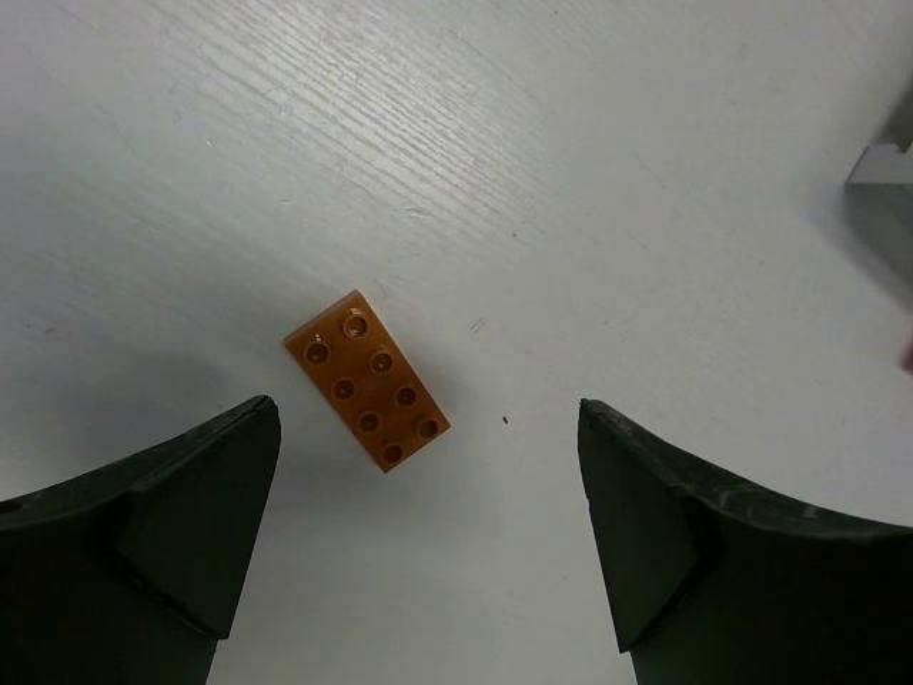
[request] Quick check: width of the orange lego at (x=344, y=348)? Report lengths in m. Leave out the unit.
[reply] 0.030
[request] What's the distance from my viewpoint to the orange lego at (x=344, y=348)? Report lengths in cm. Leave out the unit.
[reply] 19.5
